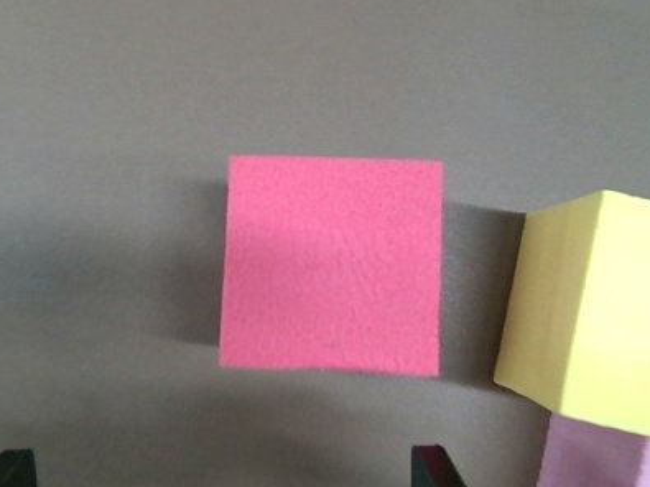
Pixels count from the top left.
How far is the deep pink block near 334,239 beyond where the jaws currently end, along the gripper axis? 2.3 cm.
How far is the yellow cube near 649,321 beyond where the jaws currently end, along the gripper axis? 1.2 cm.
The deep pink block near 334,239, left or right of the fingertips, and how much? 3.0 cm to the right.
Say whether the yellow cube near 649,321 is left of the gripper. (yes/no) No.
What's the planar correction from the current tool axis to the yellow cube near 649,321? 11.6 cm to the right and 3.2 cm up.
